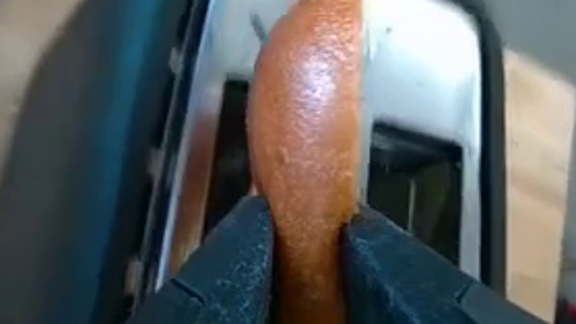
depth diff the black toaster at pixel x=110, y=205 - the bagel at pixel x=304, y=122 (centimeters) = 5.7
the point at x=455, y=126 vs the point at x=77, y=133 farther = point at x=455, y=126
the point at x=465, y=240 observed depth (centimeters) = 20.2
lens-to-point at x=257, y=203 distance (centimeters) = 10.0
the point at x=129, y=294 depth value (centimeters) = 15.4
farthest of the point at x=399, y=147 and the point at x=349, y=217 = point at x=399, y=147
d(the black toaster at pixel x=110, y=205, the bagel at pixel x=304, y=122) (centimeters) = 7.4
